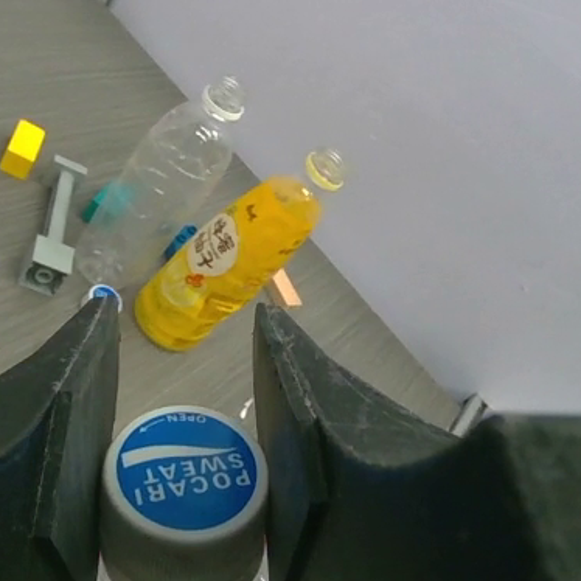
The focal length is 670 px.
Q1. I need the width of the yellow bottle located at (229, 260).
A1. 6.0 centimeters

Q2. Find the depth of the yellow bottle located at (229, 260).
A2. 49.4 centimeters

